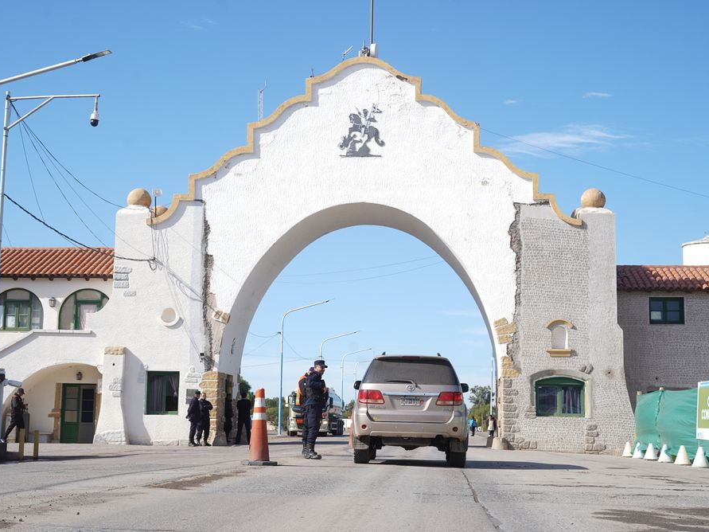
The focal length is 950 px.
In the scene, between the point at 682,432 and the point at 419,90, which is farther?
the point at 419,90

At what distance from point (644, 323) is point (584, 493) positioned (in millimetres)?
21349

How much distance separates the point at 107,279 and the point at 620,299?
17.8m

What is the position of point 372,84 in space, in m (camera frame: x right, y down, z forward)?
(0.58, -6.01, 31.41)

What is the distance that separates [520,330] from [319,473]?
55.8 ft

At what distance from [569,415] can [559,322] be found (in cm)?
288

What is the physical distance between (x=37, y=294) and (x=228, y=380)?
310 inches

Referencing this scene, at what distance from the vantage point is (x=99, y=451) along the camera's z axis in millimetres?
23841

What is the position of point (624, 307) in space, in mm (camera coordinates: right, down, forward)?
(9156, 1418, 32420)

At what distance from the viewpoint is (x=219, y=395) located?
100 ft

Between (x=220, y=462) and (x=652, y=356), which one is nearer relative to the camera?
(x=220, y=462)

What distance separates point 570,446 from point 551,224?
7003mm

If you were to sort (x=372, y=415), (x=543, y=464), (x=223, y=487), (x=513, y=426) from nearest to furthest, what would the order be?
1. (x=223, y=487)
2. (x=372, y=415)
3. (x=543, y=464)
4. (x=513, y=426)

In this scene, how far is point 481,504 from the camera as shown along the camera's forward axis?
10.3 meters

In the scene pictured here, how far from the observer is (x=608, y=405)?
2968 cm

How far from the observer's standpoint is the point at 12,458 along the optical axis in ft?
61.7

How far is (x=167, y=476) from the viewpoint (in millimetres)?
13065

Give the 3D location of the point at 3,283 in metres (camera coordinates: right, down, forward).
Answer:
(-12.67, 0.65, 34.09)

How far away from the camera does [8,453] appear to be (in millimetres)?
19406

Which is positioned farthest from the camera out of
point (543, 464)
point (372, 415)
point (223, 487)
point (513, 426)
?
point (513, 426)

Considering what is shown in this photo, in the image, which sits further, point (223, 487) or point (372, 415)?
point (372, 415)

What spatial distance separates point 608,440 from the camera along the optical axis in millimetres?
29474

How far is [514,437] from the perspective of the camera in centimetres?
2956
